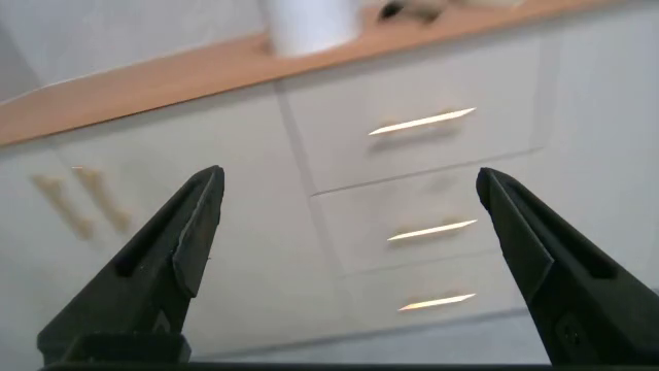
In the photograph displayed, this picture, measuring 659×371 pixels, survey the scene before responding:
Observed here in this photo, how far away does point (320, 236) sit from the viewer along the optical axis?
68.1 centimetres

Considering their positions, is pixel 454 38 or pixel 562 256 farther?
pixel 454 38

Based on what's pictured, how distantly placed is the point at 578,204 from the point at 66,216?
1007mm

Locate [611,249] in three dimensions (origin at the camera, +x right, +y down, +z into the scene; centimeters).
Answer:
(65.6, 15.1, 77.0)

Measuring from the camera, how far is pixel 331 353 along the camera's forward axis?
89.1 centimetres

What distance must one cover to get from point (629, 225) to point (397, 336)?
594 mm

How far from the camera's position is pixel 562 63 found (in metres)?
0.530

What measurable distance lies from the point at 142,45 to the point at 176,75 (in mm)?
501

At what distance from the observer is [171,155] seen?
1.861 feet

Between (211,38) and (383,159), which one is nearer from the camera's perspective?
(383,159)

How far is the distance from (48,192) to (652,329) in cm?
76.1

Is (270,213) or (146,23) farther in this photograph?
(146,23)

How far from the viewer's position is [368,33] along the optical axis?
547mm

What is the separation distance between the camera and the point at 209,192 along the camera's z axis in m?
0.107

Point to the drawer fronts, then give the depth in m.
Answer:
(413, 103), 0.547 m

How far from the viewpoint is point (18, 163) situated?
1.864 ft

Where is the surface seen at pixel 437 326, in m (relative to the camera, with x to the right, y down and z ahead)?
(0.290, 0.376, 0.888)

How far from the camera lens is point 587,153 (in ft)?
2.044
